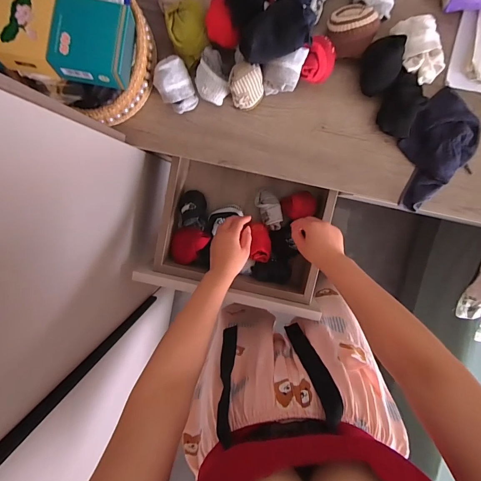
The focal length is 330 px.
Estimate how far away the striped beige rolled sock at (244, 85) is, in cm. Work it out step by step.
Edge pixels: (243, 60), (243, 110)
Physical size: about 8.2 cm
Size in pixels = 110 - 60 = 50 px
Depth = focal length * physical size / size in pixels = 330 * 8.2 / 50 = 54.1 cm
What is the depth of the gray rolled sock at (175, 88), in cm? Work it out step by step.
Edge pixels: (162, 59), (188, 112)
Physical size: about 9.7 cm
Size in pixels = sqrt((188 - 162)^2 + (112 - 59)^2) = 59 px
Depth = focal length * physical size / size in pixels = 330 * 9.7 / 59 = 54.3 cm
